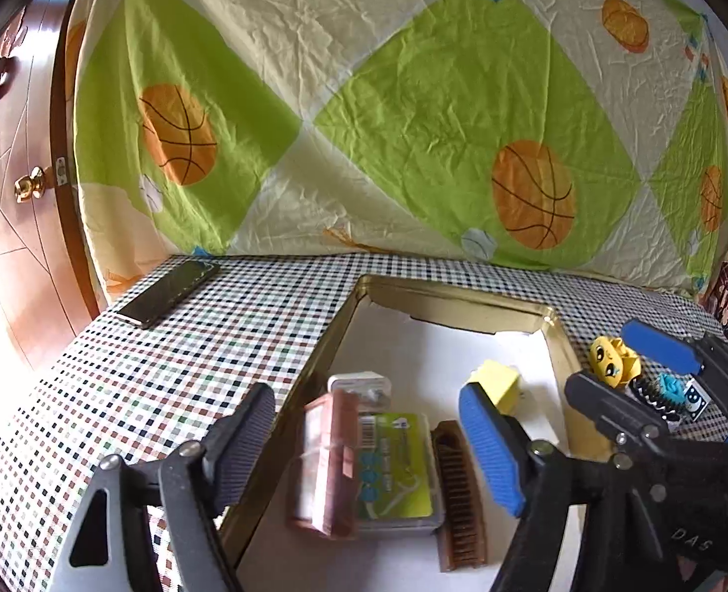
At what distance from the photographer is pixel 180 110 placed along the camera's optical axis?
1.010ft

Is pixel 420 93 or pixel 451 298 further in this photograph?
pixel 420 93

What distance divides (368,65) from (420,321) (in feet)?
1.022

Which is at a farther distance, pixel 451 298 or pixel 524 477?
pixel 451 298

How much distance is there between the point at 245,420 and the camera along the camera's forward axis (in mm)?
82

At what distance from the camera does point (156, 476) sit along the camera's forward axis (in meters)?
0.059

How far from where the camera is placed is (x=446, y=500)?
5.32 inches

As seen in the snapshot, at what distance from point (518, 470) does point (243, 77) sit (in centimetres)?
46.5

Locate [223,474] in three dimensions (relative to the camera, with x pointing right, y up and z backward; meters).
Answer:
(-0.038, -0.047, -0.064)

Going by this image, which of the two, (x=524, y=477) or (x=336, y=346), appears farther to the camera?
(x=336, y=346)

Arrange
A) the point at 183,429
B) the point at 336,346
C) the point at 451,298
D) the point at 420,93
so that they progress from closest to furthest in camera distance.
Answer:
the point at 183,429 < the point at 336,346 < the point at 451,298 < the point at 420,93

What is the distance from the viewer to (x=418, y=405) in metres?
0.213

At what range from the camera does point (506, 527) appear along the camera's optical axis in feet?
0.409

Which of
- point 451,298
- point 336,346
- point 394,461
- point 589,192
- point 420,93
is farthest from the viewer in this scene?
point 589,192

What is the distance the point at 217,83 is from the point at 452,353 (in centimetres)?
44.4

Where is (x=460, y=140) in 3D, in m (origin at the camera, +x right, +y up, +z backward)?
(0.122, 0.200, -0.340)

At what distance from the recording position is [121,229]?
1.330 feet

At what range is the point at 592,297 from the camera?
390 millimetres

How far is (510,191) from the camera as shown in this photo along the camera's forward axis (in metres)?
0.367

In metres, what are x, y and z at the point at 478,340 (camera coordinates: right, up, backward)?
(0.113, -0.044, -0.284)

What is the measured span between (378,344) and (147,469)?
0.721 ft

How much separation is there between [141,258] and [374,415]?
521 mm

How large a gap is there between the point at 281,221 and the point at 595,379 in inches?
16.13
